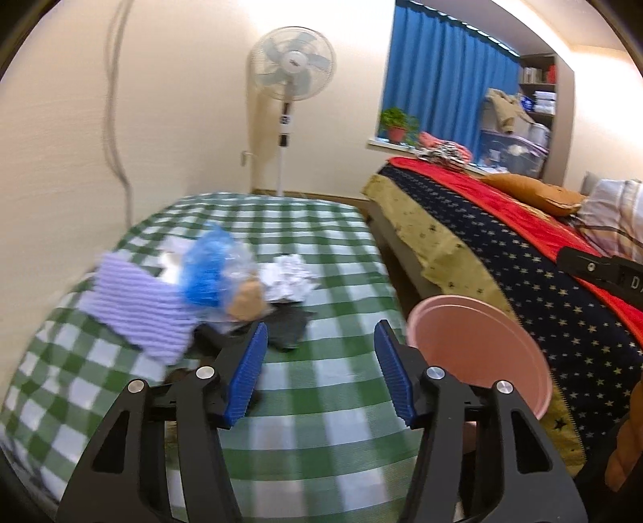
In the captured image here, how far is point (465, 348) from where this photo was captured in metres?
0.374

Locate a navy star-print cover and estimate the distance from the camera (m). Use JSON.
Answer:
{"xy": [522, 281], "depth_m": 0.321}

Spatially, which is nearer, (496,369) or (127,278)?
(127,278)

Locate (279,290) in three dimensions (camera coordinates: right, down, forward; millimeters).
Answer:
(-47, 30, 273)

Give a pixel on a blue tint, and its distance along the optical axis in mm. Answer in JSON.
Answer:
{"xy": [212, 269], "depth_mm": 245}

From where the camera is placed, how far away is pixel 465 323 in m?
0.368

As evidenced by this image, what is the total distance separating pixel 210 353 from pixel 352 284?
0.204 meters

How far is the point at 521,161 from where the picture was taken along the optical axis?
1.560 metres

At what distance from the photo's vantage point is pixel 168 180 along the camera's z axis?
20.09 inches

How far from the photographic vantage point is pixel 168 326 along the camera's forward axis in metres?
0.210

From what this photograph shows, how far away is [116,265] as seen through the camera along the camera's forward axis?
0.674 feet

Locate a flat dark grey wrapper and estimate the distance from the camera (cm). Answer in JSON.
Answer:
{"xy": [287, 328], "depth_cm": 25.6}

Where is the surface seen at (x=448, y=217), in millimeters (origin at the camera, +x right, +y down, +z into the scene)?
(325, -117, 569)

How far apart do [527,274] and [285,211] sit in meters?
0.518

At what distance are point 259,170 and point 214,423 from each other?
1.652 m

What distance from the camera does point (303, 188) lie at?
161.2 cm

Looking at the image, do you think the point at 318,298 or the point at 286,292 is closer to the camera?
the point at 286,292

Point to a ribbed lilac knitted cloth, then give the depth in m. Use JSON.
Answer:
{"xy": [140, 305], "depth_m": 0.207}

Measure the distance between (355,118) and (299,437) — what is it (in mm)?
1647

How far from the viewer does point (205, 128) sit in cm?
65.9

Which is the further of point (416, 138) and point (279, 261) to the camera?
point (416, 138)
